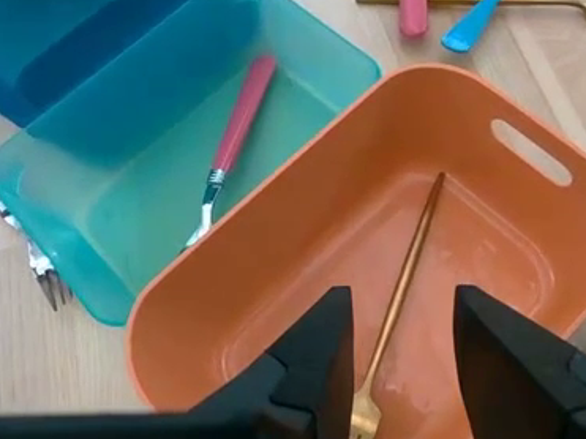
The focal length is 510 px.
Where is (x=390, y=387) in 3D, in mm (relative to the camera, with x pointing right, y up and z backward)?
(52, -88, -262)

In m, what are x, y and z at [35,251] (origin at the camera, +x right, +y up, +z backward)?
(-0.156, -0.020, -0.330)

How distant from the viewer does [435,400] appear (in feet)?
0.838

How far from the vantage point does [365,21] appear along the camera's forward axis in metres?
0.362

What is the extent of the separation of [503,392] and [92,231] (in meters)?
0.303

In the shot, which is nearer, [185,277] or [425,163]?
[185,277]

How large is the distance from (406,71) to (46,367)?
0.841 ft

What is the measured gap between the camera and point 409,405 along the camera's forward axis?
0.843 feet

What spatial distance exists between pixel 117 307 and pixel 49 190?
0.372 ft

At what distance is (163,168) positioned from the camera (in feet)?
1.125

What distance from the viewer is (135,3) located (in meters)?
0.404

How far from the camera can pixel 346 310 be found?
0.093m

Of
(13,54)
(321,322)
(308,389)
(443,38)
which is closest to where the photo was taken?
(308,389)

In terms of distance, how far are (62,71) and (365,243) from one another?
25.7 cm

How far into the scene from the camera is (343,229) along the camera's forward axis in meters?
0.298

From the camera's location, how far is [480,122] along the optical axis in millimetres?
252

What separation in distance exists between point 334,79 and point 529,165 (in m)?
0.130

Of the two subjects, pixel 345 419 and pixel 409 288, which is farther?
pixel 409 288

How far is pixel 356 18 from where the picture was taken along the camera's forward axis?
36.5 centimetres

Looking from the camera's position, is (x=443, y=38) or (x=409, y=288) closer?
(x=409, y=288)

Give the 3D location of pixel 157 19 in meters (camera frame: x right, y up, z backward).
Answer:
(-0.098, 0.147, -0.394)

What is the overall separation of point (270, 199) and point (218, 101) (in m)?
0.136

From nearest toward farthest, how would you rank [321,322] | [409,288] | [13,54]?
[321,322], [409,288], [13,54]
